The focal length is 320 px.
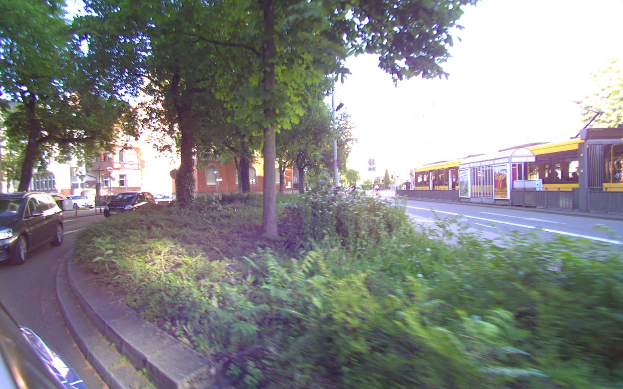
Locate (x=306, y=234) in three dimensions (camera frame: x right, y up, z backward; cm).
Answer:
(0, -73, -594)

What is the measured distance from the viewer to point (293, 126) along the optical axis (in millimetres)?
6185

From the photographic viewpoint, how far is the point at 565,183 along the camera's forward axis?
52.3 ft

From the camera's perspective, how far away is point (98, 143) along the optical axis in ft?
73.6

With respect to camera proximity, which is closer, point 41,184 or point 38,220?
point 38,220

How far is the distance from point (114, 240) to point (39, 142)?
66.9ft

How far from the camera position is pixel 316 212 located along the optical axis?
6.72 metres

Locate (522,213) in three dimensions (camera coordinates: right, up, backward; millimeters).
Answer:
(9042, -829, -13535)

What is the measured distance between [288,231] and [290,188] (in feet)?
145

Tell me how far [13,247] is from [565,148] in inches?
841

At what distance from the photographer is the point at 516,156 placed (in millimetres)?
16784

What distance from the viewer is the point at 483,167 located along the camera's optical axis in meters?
19.4

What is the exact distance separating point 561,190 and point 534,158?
3.80m

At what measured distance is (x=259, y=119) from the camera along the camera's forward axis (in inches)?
224

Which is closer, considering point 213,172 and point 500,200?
point 500,200

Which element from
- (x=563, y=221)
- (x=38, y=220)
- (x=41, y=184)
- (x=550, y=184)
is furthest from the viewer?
(x=41, y=184)

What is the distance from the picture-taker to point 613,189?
13585mm

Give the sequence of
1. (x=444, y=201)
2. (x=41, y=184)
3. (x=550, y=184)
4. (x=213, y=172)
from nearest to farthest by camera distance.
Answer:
(x=550, y=184), (x=444, y=201), (x=213, y=172), (x=41, y=184)

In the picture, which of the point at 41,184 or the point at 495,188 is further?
the point at 41,184

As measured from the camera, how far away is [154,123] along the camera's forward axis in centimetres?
1472

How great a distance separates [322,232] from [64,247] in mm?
8320

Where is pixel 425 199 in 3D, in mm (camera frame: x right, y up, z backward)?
(9951, -537, -27188)

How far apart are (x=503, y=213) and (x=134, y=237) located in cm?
1431
